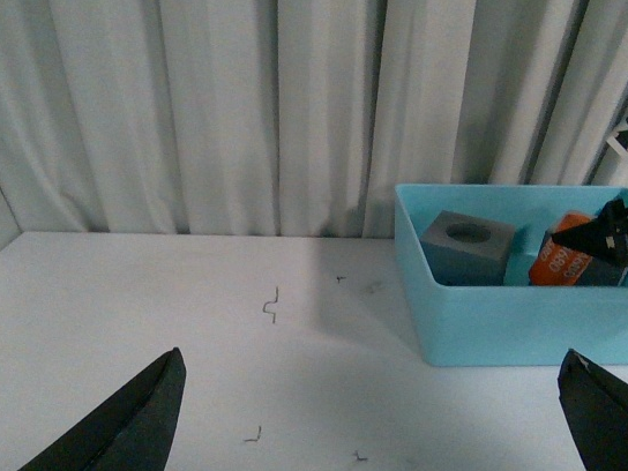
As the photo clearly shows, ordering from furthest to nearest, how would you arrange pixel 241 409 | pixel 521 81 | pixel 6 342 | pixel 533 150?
pixel 533 150, pixel 521 81, pixel 6 342, pixel 241 409

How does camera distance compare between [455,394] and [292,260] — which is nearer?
[455,394]

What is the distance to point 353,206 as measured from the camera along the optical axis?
0.654m

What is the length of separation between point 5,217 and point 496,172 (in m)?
0.682

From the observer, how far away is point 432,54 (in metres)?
0.531

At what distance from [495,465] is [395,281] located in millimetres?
261

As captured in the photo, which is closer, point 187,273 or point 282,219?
point 187,273

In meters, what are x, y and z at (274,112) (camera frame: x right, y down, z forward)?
(-0.049, -0.152, 0.581)

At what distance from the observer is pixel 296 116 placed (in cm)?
57.0

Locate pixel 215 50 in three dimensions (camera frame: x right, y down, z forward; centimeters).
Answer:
(-11.1, -20.8, 52.9)

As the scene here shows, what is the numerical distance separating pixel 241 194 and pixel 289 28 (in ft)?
0.731

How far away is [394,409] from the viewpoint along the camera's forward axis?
1.340 ft

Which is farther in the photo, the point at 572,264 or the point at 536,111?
the point at 536,111

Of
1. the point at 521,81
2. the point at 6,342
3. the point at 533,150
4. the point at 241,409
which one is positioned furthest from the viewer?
the point at 533,150

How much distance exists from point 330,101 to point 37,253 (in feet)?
1.462

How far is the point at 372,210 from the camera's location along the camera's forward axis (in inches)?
25.68

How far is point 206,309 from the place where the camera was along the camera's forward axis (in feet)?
1.744

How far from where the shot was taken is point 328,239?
0.678 metres

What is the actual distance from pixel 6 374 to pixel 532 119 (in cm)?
66.1

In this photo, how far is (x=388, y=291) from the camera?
565mm

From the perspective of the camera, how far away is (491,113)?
59.6 cm

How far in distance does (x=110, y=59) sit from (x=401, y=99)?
339 mm

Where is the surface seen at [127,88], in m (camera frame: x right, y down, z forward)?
(-0.221, -0.174, 0.555)
